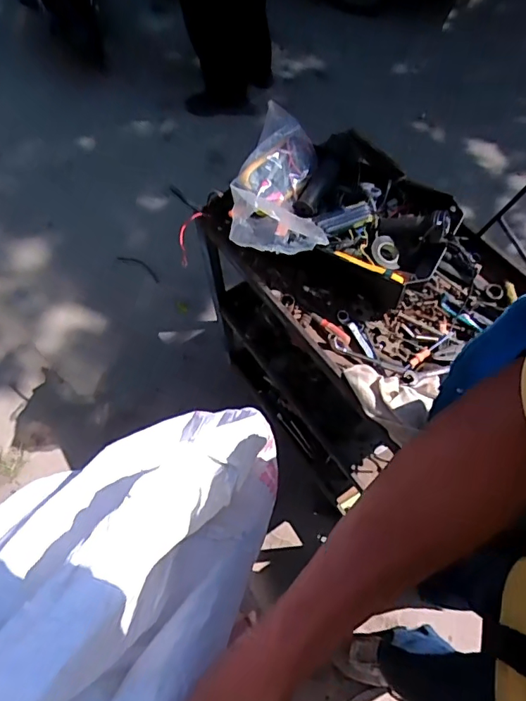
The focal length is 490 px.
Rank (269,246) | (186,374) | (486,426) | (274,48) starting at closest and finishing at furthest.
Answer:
(486,426) < (269,246) < (186,374) < (274,48)

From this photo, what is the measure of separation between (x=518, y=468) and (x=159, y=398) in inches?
50.49

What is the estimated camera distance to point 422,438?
1.050ft

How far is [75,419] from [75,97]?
1.042 meters

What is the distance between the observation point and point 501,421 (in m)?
0.300

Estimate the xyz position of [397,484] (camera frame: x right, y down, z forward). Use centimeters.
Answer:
(8.7, 8.7, 31.8)

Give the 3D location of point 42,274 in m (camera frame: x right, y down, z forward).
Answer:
(-0.703, -0.242, 1.582)

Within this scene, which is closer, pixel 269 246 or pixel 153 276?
pixel 269 246

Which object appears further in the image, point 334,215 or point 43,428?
point 43,428

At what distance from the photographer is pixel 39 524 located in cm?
47.6

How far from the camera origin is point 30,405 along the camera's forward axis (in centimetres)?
145.5

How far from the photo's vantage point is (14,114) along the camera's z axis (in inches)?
65.88

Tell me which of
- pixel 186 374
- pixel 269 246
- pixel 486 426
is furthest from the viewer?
pixel 186 374

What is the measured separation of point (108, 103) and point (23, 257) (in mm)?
577

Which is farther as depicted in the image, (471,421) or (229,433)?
(229,433)

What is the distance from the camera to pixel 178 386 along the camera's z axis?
4.664 feet

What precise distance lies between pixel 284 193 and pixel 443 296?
0.327 metres

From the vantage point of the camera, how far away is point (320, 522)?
127.7 centimetres

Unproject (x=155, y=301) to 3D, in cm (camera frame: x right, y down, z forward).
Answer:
(-35.6, -16.2, 163.6)

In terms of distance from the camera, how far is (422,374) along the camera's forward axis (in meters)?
0.757

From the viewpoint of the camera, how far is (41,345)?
58.44 inches

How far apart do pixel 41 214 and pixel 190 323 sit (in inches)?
23.92

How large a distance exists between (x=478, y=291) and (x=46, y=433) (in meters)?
1.226
